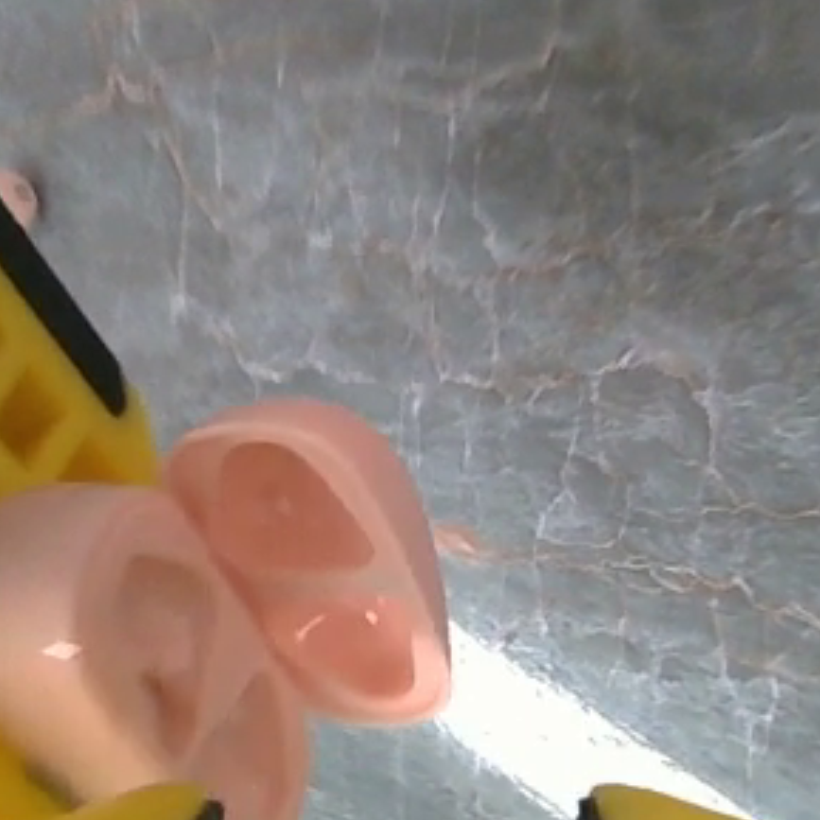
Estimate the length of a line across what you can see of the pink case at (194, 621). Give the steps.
Real size ≈ 4.3 cm
Endpoints: (41, 768), (384, 441)
Apparent size = √((384 - 41)² + (768 - 441)²) = 474 px
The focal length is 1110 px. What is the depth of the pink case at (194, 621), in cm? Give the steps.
Distance from the camera = focal length · real size / apparent size = 1110 · 4.3 / 474 = 10.1 cm
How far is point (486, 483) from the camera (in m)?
0.217
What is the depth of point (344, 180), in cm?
22.7
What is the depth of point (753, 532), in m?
0.193
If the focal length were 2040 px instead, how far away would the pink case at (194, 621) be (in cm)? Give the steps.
Distance from the camera = focal length · real size / apparent size = 2040 · 4.3 / 474 = 18.5 cm
